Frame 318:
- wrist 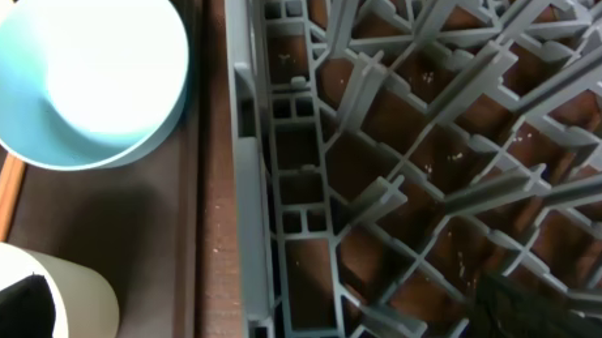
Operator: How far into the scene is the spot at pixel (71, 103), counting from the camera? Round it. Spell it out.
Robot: Twenty-six centimetres
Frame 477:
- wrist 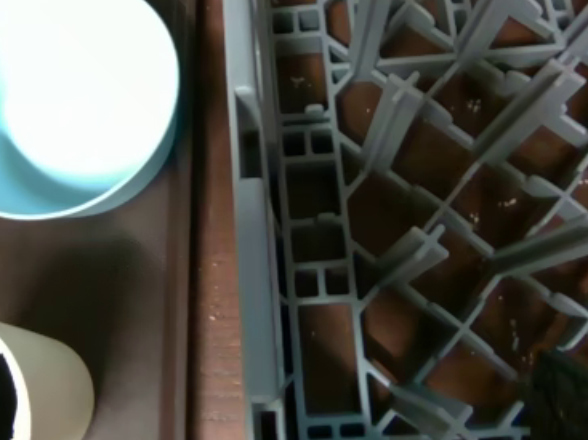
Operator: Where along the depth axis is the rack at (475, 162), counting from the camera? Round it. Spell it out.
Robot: Twenty-five centimetres
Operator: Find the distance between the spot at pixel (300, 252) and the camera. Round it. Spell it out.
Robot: Twenty-four centimetres
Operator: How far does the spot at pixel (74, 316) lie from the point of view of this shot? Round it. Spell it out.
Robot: Twenty-four centimetres
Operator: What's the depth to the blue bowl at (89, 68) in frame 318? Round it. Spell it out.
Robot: Twenty-six centimetres
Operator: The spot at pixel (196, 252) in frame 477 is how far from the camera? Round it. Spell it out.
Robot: Twenty-five centimetres
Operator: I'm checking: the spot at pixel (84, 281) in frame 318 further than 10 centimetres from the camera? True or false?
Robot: True
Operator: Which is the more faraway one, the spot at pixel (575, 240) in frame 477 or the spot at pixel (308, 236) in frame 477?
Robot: The spot at pixel (308, 236) in frame 477
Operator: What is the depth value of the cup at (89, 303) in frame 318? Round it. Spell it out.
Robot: Nineteen centimetres
